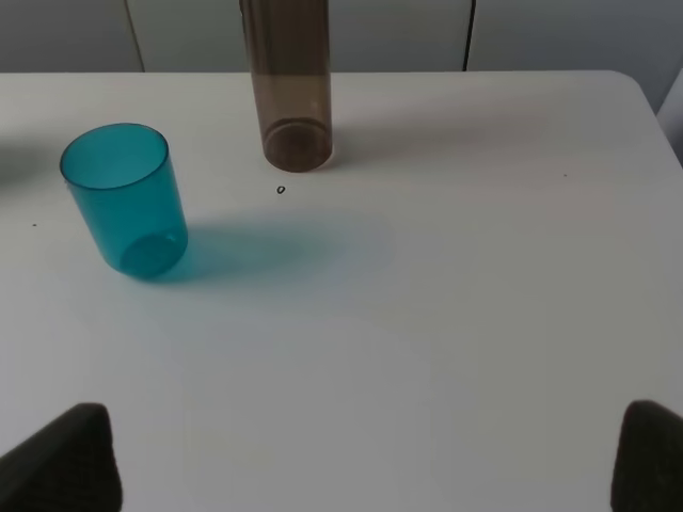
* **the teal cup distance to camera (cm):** 42
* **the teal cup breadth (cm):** 6
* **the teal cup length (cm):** 11
